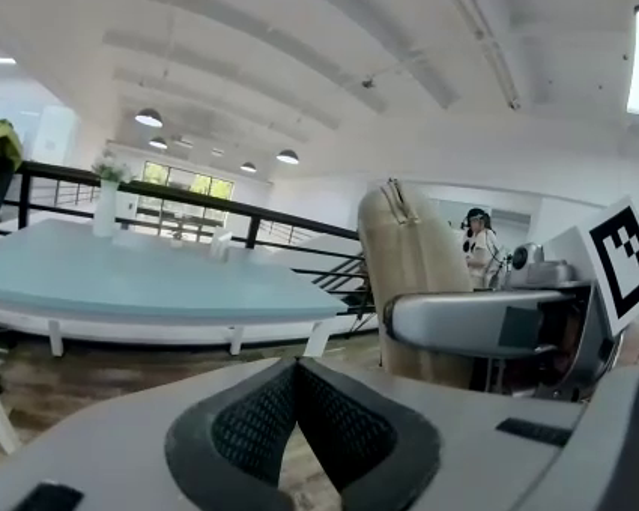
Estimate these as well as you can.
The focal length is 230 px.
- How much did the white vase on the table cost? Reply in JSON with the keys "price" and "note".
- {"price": null, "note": "The photo can't show what the vase cost."}
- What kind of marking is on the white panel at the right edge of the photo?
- Black and white square pattern
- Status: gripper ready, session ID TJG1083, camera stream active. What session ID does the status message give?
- The session ID is TJG1083.
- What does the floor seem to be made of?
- Wood or wood-look planks
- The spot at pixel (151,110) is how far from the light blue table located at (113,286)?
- 14.6 feet
